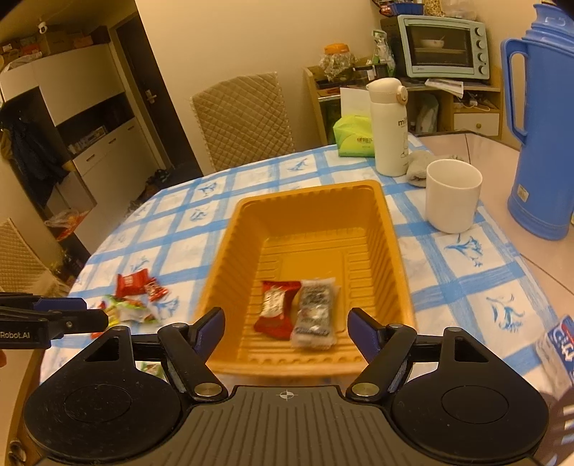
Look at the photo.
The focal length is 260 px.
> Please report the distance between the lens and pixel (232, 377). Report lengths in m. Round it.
0.27
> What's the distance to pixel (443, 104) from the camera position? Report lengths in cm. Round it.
91
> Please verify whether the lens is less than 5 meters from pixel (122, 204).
yes
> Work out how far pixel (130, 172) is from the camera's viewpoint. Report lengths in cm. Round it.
249
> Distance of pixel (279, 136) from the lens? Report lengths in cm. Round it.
120
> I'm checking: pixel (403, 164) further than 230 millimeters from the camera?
yes
